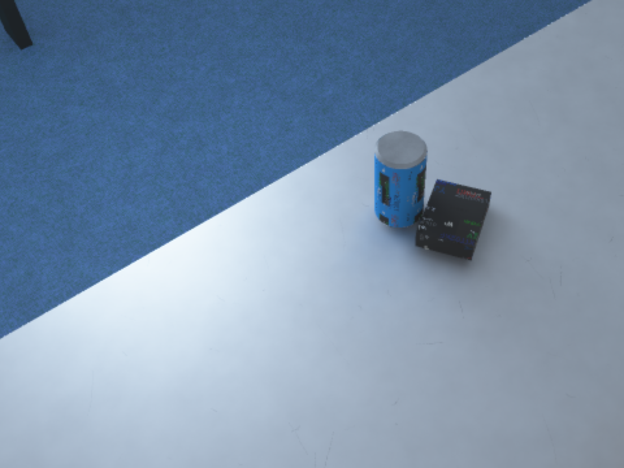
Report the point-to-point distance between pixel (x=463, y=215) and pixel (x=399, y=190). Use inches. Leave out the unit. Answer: 3.8
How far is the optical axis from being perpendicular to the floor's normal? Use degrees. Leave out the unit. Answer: 51
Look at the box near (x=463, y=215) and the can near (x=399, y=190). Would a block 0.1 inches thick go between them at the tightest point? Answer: yes
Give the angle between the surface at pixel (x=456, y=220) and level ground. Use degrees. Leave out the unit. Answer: 0
